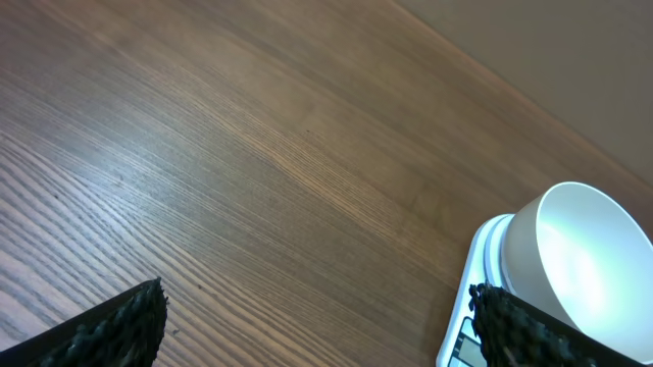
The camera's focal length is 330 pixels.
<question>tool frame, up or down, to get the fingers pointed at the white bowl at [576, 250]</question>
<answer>The gripper should go down.</answer>
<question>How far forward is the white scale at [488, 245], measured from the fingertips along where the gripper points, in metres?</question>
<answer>Looks like 0.222 metres.</answer>
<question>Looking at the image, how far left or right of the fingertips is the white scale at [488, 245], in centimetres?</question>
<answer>My estimate is 17.5 centimetres right.</answer>
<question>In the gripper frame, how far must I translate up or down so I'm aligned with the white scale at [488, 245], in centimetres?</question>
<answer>Shift 14.4 centimetres down.</answer>
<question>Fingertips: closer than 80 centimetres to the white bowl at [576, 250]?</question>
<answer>Yes.</answer>
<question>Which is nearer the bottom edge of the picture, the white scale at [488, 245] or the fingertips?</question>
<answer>The fingertips are closer to the bottom edge than the white scale at [488, 245].</answer>
